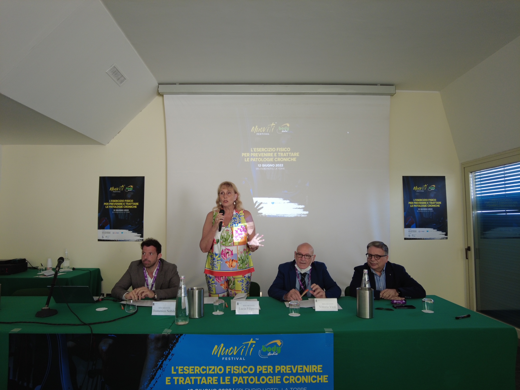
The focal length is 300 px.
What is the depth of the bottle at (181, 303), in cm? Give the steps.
Edge pixels: (183, 276), (181, 324)
Physical size across the view ≈ 31.7 cm
Size in pixels = √((183 − 181)² + (324 − 276)²) = 48 px
Distance = focal length × physical size ÷ size in pixels = 300 × 31.7 ÷ 48 = 198.1 cm
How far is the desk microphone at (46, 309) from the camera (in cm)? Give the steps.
Edge pixels: (63, 258), (39, 317)
Physical size across the view ≈ 46.0 cm
Size in pixels = √((63 − 39)² + (317 − 258)²) = 64 px
Distance = focal length × physical size ÷ size in pixels = 300 × 46.0 ÷ 64 = 215.6 cm
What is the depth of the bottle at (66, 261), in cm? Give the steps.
Edge pixels: (65, 249), (68, 270)
Physical size across the view ≈ 27.5 cm
Size in pixels = √((68 − 65)² + (270 − 249)²) = 21 px
Distance = focal length × physical size ÷ size in pixels = 300 × 27.5 ÷ 21 = 392.9 cm
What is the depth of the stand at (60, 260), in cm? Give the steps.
Edge pixels: (63, 257), (40, 317)
Physical size across the view ≈ 45.9 cm
Size in pixels = √((63 − 40)² + (317 − 257)²) = 64 px
Distance = focal length × physical size ÷ size in pixels = 300 × 45.9 ÷ 64 = 215.2 cm
